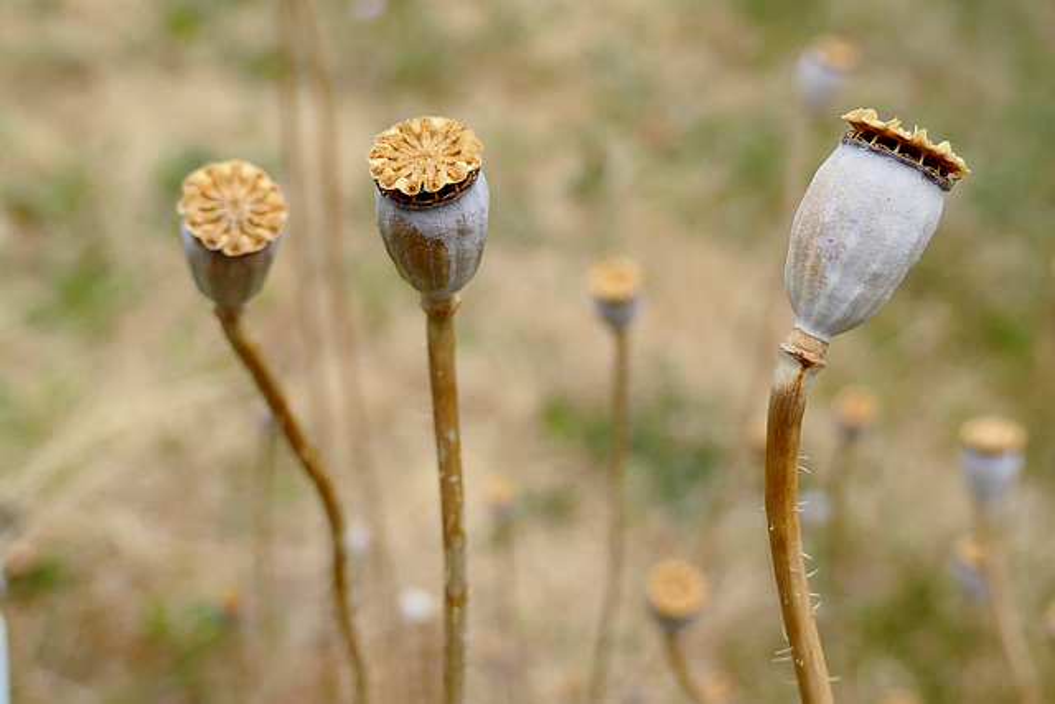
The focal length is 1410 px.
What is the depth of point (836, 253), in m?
0.166
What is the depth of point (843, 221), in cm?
16.6
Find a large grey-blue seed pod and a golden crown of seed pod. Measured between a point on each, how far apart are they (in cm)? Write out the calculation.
Large grey-blue seed pod: pixel (864, 221), depth: about 16.5 cm
Golden crown of seed pod: pixel (907, 144), depth: about 16.7 cm
Gap across the image: about 1.1 cm
Depth gap = 16.7 - 16.5 = 0.2 cm
Straight-line distance = sqrt(gap across the image^2 + depth gap^2) = sqrt(1.1^2 + 0.2^2) = 1.1 cm
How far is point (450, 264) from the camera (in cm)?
17.3
